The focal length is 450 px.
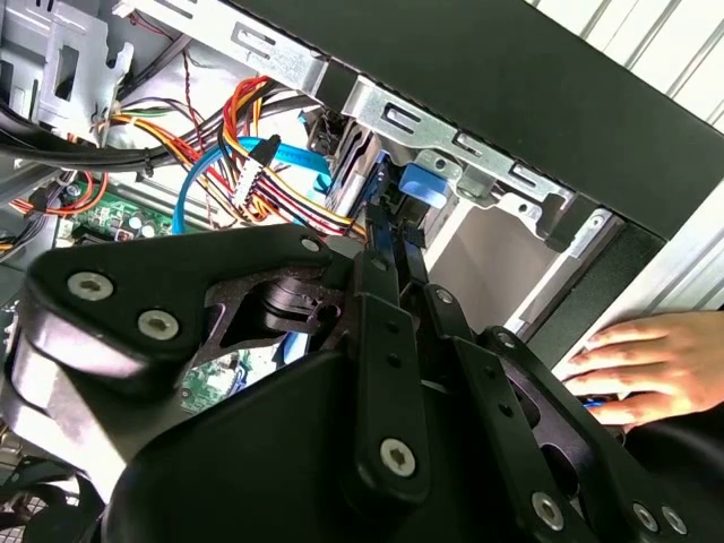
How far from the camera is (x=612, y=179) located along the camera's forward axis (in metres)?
0.143

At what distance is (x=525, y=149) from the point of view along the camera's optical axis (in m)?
0.137

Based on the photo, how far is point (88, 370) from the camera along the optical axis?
6.6 cm

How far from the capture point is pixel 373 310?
9.5cm

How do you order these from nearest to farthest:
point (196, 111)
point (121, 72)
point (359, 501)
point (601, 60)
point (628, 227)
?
1. point (359, 501)
2. point (601, 60)
3. point (628, 227)
4. point (121, 72)
5. point (196, 111)

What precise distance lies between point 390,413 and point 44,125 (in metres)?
0.259

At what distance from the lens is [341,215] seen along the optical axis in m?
0.171

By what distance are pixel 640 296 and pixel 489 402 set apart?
0.371 metres

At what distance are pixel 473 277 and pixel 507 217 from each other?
3.9 centimetres

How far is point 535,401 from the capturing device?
10.6 cm

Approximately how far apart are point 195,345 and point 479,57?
10.7cm

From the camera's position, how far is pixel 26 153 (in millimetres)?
192

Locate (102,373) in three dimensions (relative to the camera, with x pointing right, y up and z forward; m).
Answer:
(-0.038, -0.016, 0.066)

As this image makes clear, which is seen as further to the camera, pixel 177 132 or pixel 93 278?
pixel 177 132

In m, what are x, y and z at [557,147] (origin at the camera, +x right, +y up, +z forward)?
(0.061, 0.037, 0.137)

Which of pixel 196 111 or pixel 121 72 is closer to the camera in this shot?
pixel 121 72

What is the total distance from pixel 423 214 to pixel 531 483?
0.368ft

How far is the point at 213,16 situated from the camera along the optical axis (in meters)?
0.119

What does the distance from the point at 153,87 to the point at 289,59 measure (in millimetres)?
190

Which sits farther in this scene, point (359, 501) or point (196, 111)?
point (196, 111)

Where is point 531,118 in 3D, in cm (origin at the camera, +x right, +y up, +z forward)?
(5.1, 4.5, 13.2)

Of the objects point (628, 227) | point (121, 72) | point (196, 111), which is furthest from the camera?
point (196, 111)

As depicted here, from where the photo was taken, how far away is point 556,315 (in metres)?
0.168
